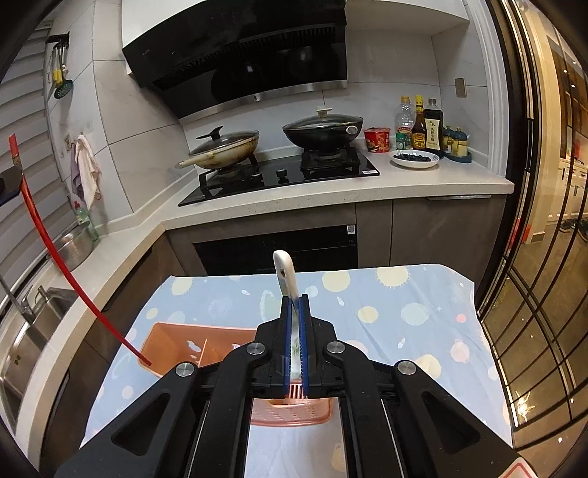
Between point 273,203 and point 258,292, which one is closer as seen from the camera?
point 258,292

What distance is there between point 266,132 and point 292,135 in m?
0.366

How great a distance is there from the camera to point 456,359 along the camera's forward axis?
0.787ft

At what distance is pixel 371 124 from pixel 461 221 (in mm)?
674

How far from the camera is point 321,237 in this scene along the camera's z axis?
29.15 inches

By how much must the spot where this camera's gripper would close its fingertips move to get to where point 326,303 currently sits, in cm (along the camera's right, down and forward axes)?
(5.3, 6.1, 25.0)

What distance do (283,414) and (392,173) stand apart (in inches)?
29.02

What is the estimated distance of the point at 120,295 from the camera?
1.679 feet

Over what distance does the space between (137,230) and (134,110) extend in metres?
0.541

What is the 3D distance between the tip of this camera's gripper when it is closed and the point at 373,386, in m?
0.079

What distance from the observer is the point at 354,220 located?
2.262 feet

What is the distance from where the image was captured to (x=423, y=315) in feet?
1.049

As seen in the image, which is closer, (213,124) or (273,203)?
(273,203)

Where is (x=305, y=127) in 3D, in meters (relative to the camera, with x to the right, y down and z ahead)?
(0.038, -0.427, 0.732)

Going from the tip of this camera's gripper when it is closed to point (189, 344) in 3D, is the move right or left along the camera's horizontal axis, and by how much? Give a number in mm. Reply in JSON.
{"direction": "left", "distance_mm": 123}

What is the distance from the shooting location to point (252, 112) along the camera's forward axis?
1010 millimetres

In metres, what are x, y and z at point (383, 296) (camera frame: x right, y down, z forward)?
(0.152, 0.086, 0.369)

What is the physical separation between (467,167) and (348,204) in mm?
554

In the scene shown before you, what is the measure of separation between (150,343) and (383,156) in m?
1.007

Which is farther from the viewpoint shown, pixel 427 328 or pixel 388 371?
pixel 427 328

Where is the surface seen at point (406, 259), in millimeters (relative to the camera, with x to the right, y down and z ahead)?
(404, 44, 759)

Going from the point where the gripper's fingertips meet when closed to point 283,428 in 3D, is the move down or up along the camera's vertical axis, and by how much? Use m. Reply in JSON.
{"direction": "down", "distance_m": 0.192}

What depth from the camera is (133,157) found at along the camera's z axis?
0.707 m

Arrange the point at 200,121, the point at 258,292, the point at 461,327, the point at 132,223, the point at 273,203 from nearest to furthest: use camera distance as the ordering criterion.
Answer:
1. the point at 461,327
2. the point at 258,292
3. the point at 273,203
4. the point at 132,223
5. the point at 200,121

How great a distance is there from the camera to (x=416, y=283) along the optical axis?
37.6cm

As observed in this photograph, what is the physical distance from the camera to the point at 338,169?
774 mm

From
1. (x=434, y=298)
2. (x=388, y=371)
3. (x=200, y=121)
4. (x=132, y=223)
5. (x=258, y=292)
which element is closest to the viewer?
(x=388, y=371)
